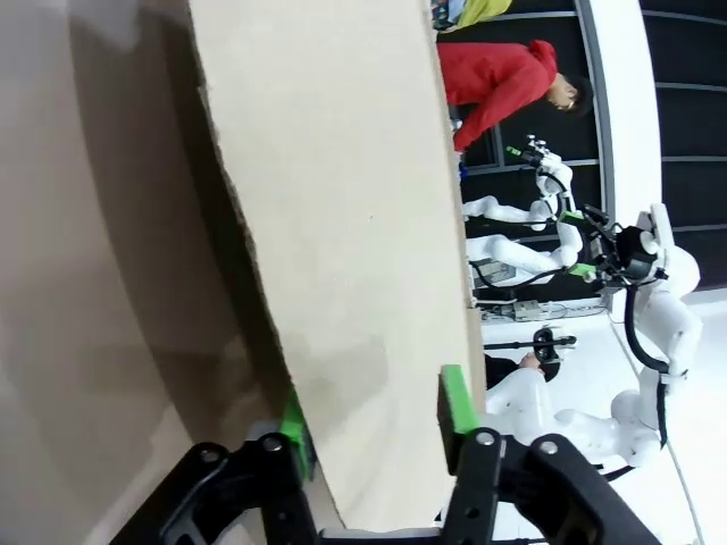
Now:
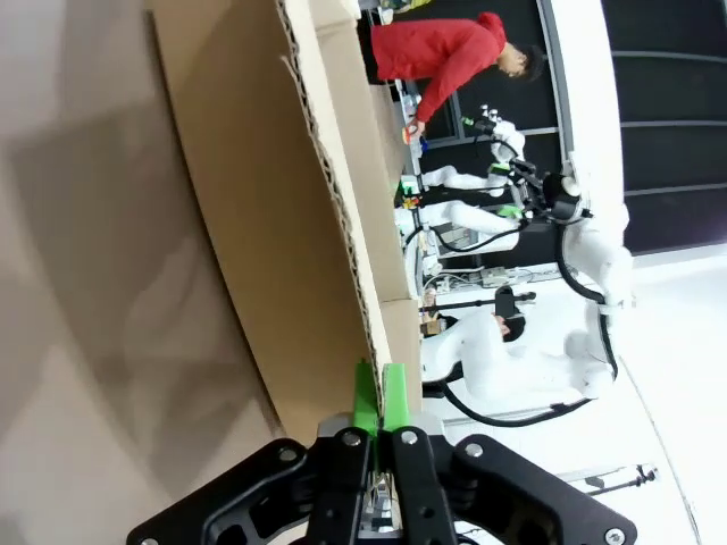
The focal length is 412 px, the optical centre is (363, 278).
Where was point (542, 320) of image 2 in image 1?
[575, 362]
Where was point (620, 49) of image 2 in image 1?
[663, 80]
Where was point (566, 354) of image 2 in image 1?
[613, 418]
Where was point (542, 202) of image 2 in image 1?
[616, 260]
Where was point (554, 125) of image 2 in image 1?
[595, 156]
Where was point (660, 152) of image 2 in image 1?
[700, 188]
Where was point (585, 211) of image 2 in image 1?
[659, 271]
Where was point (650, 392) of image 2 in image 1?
[678, 438]
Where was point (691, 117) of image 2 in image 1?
out of view
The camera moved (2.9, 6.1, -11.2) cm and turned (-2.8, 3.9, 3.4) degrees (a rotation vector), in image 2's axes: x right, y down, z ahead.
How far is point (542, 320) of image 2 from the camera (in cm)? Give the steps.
Same point in image 1: (575, 362)
Lens distortion: too large to triangulate
Depth ≈ 442.8 cm
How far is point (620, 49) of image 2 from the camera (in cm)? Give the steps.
Same point in image 1: (663, 80)
Lens distortion: too large to triangulate
Depth ≈ 338.5 cm
